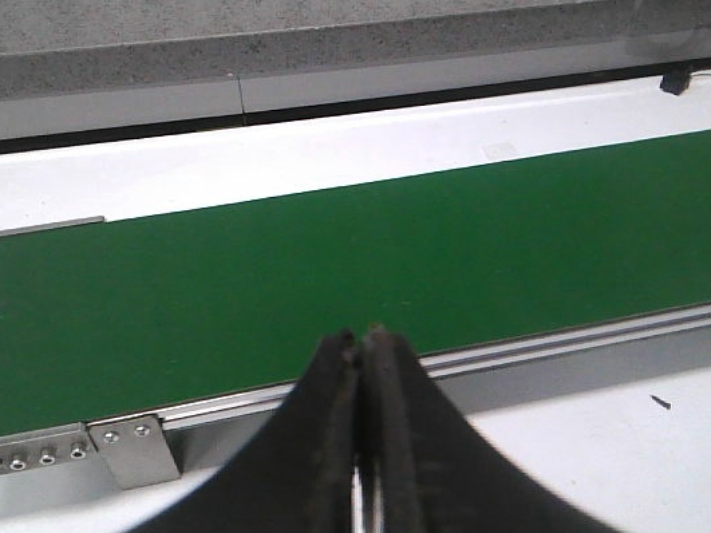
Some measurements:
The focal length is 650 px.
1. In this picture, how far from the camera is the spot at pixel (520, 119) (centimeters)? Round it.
62 centimeters
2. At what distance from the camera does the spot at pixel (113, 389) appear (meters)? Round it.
0.35 meters
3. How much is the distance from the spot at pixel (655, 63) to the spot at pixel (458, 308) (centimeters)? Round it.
44 centimeters
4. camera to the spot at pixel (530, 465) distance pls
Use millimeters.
390 millimeters
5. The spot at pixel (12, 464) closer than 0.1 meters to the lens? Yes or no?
no
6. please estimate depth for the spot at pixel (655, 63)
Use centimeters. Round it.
66 centimeters
